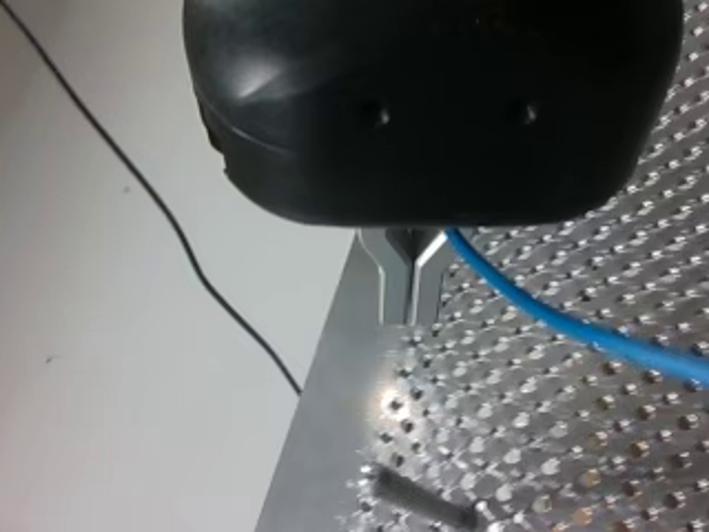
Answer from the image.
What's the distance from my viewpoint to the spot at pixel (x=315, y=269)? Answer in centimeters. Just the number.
121.5
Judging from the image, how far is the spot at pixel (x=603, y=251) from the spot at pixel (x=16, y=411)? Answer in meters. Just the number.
1.279
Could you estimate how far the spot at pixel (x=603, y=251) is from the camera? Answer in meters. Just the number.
0.392
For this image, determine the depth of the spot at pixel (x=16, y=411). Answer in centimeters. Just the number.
133.2
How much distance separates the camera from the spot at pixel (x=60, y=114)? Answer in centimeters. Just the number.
165.2
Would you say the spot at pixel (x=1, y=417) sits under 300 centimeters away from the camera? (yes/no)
yes
